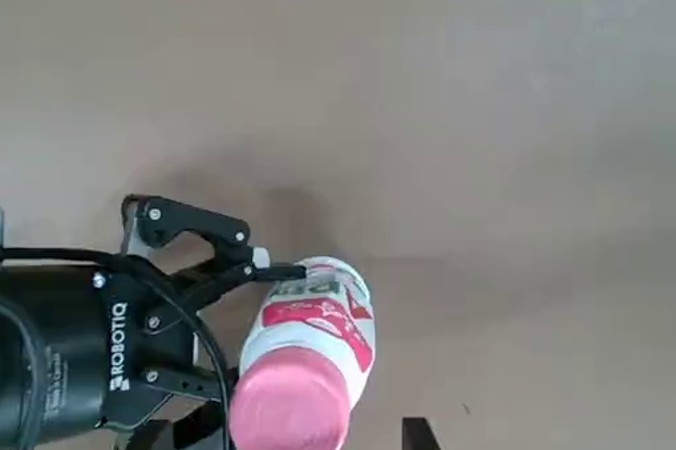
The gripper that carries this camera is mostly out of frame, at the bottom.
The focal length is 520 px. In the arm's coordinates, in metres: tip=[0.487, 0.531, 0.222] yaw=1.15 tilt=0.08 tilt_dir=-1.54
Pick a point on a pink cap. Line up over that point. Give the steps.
Pink cap: at (288, 413)
Where the gripper would land: (295, 413)
Gap right in the image: about -0.002 m
Gap up in the image: about 0.000 m
Image right, in the arm's axes = (cos(yaw), sin(yaw)) = (cos(1.15), sin(1.15)) = (0.408, 0.913)
Image up, in the arm's axes = (-sin(yaw), cos(yaw)) = (-0.913, 0.408)
Move = gap right * image right + gap up * image up = -0.002 * (0.408, 0.913) + 0.000 * (-0.913, 0.408) = (-0.001, -0.002) m
New position = tip + move = (0.487, 0.531) + (-0.001, -0.002) = (0.486, 0.529) m
Length of the move = sqrt((-0.001)^2 + (-0.002)^2) = 0.002 m
Lined up already (within 0.02 m)? 0.002 < 0.02, so yes
